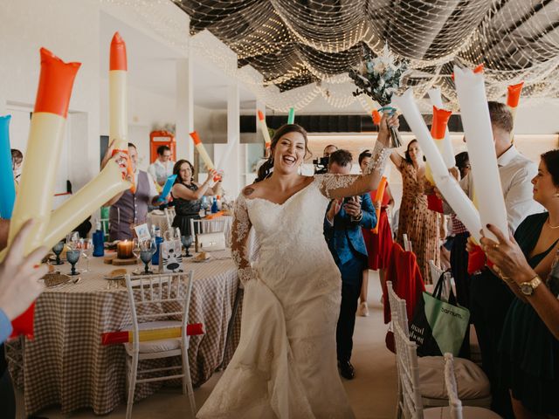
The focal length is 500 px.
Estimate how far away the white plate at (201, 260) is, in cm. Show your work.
Opposite edges: (192, 258), (211, 258)
Actual span ≈ 14.4 cm
Span in the image = 211 - 192 = 19 px
Depth = focal length * actual span / span in the image = 500 * 14.4 / 19 = 378.9 cm
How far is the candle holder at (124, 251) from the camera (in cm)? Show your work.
Opposite edges: (125, 240), (125, 259)
Actual span ≈ 13.3 cm
Span in the image = 259 - 240 = 19 px
Depth = focal length * actual span / span in the image = 500 * 13.3 / 19 = 350.0 cm
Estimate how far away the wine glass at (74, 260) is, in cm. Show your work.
Opposite edges: (74, 249), (71, 275)
Actual span ≈ 16.5 cm
Span in the image = sqrt((74 - 71)^2 + (275 - 249)^2) = 26 px
Depth = focal length * actual span / span in the image = 500 * 16.5 / 26 = 317.3 cm
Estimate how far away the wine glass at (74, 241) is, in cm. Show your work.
Opposite edges: (73, 231), (73, 250)
Actual span ≈ 12.5 cm
Span in the image = 250 - 231 = 19 px
Depth = focal length * actual span / span in the image = 500 * 12.5 / 19 = 328.9 cm
